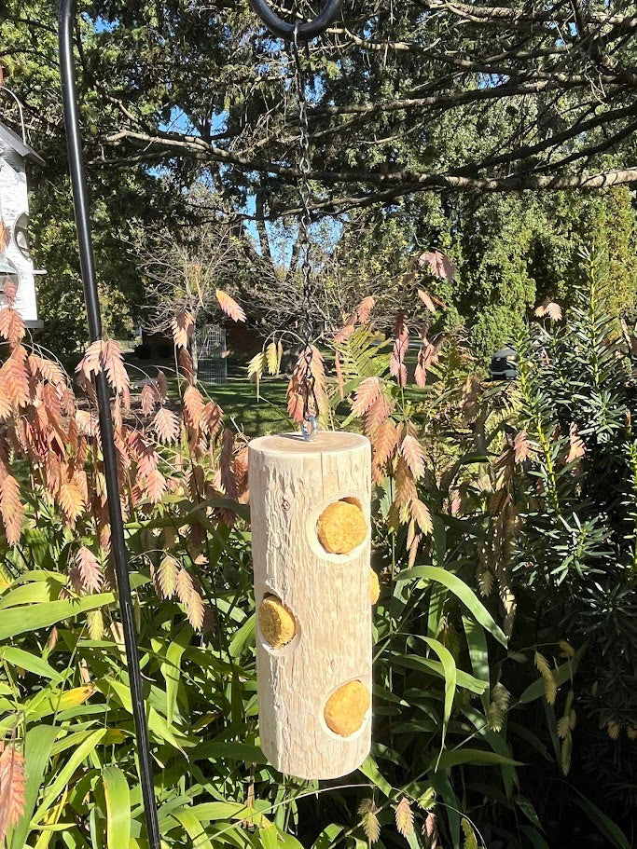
The wooden log at pixel (311, 602) less wide than 0.08 m? Write 1 for yes and 0 for no.
0
Report the longest visible dimension of the wooden log at pixel (311, 602).
Around 0.324 m.
The drilled hole at pixel (276, 622), length end to end?
Around 0.051 m.
